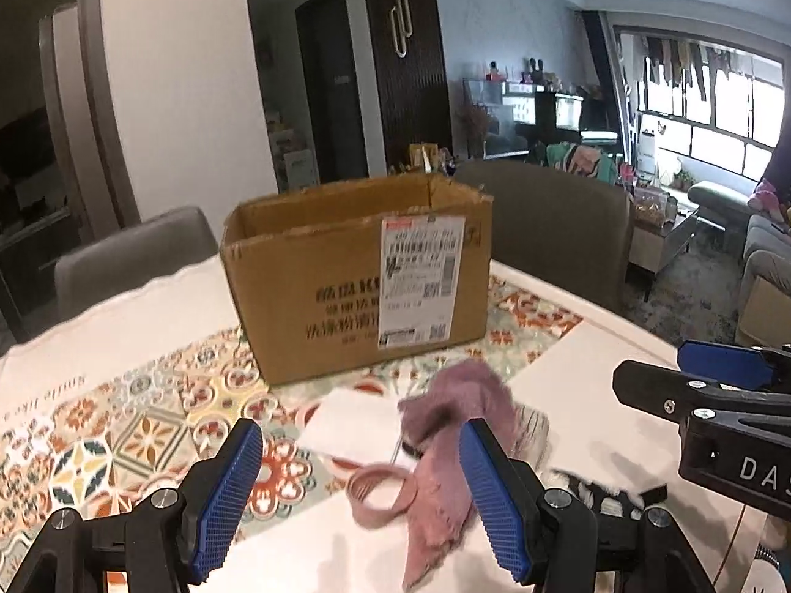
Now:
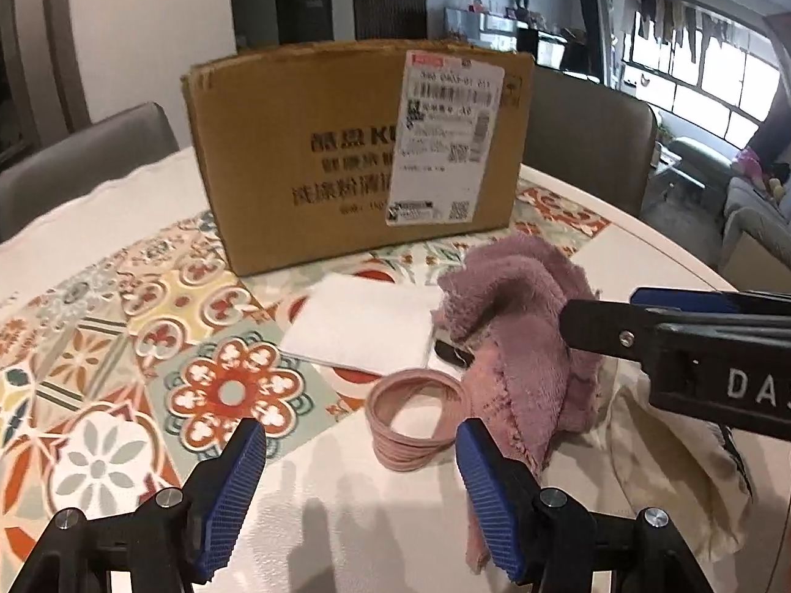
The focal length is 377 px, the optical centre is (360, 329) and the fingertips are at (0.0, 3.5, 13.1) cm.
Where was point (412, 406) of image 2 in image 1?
[380, 487]
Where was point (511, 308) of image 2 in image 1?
[452, 421]
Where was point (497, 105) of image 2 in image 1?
[460, 248]
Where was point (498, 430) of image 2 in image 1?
[431, 504]
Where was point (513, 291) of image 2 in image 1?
[450, 411]
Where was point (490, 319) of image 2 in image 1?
[439, 428]
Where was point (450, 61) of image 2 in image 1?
[418, 221]
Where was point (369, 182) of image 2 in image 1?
[362, 319]
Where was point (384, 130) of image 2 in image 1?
[370, 281]
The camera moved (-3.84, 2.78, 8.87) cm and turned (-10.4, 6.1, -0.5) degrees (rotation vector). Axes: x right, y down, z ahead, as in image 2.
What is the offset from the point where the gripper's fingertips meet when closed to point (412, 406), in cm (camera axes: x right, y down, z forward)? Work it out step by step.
In image 1: (380, 487)
Lens distortion: small
Without the rotation = (380, 487) rotated by (10.4, -6.1, 0.5) degrees = (339, 411)
Parallax in x = 339 - 412 = -73 px
Pixels from centre = 339 - 360 = -21 px
Depth = (focal length * move right - pixels from centre * move ahead) / parallax = (377 * (-3.84) - (-21) * 8.87) / (-73) = (-1447.68 - (-186.27)) / (-73) = -1261.41 / (-73) = 17.3 cm
Right of the camera = (x - centre x) * depth / focal length = (412 - 360) * 17.3 / 377 = 2.4 cm
Down from the camera = (y - centre y) * depth / focal length = (406 - 329) * 17.3 / 377 = 3.5 cm
Offset = (right, down, depth) - fingertips = (2.4, 3.5, 17.3) - (0.0, 3.5, 13.1) = (2.4, 0.0, 4.2) cm
Between the fingers? no
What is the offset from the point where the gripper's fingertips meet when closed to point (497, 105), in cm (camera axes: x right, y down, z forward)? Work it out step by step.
In image 1: (460, 248)
Lens distortion: too large to triangulate
Estimated depth: about 21.1 cm
Right of the camera: about 9.3 cm
Down from the camera: about -15.2 cm
Offset = (right, down, depth) - fingertips = (9.3, -15.2, 21.1) - (0.0, 3.5, 13.1) = (9.3, -18.7, 8.0) cm
Between the fingers? no
